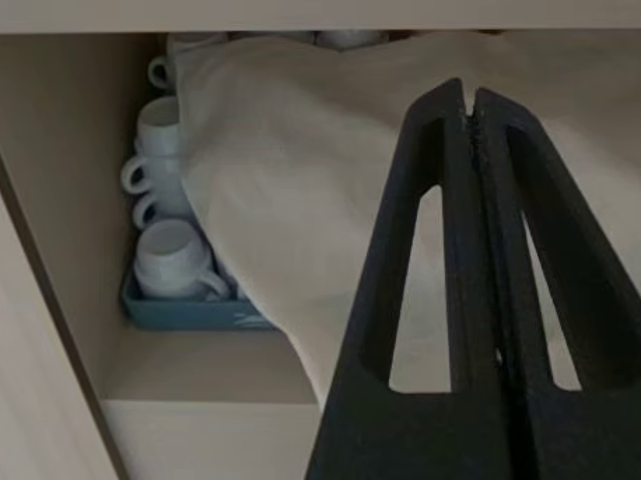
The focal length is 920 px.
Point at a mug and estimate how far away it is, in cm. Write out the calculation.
Pixel: (174, 260)
Edge pixels: (181, 220), (181, 297)
Size in the image = 297 − 220 = 77 px
Real size ≈ 7.3 cm
Distance = focal length × real size / size in the image = 920 × 7.3 / 77 = 87.2 cm
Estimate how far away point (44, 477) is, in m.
0.89
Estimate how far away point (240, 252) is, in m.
0.82
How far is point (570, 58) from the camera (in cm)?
84.3
